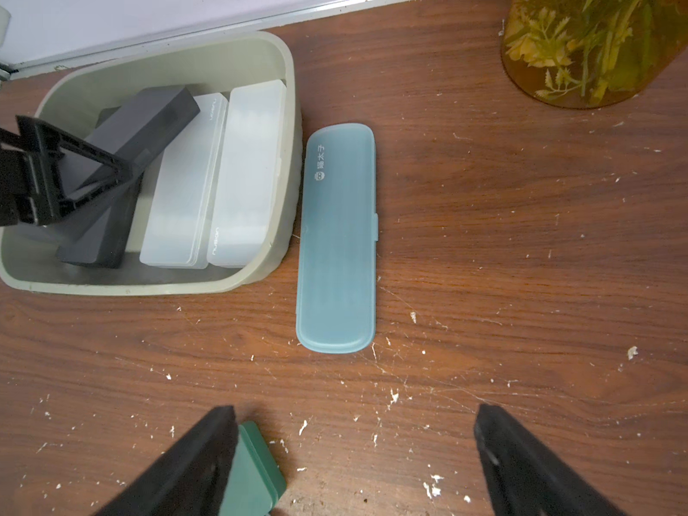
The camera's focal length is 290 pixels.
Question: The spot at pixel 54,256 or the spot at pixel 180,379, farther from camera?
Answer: spot at pixel 54,256

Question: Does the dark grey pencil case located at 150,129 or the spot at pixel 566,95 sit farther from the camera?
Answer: dark grey pencil case located at 150,129

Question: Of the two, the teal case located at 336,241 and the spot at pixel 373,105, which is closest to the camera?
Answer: teal case located at 336,241

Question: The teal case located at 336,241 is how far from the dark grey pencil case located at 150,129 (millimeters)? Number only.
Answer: 245

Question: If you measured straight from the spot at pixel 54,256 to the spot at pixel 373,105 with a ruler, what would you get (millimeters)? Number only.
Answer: 437

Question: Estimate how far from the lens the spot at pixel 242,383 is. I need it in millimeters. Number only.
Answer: 289

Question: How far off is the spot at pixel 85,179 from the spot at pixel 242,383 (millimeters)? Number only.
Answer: 220

